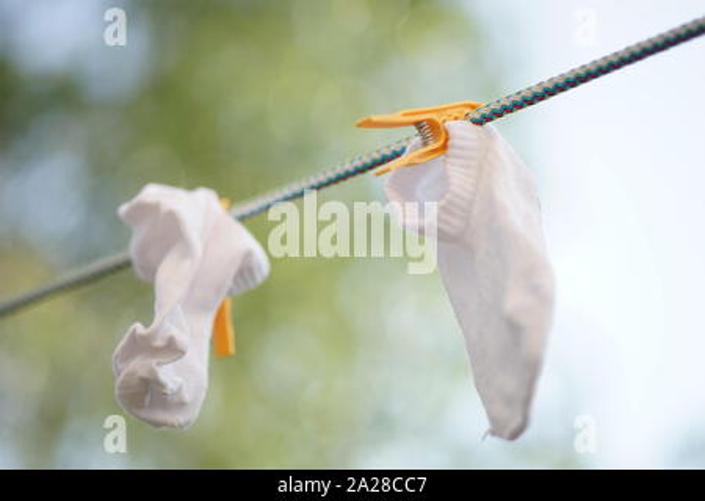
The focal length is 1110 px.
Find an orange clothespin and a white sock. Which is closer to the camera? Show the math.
Orange clothespin: at (224, 321), depth ≈ 55.8 cm
White sock: at (489, 262), depth ≈ 42.8 cm
Comparison: 42.8 < 55.8
Answer: white sock
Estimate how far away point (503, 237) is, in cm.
41.9
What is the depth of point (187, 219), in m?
0.529
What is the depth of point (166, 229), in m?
0.544
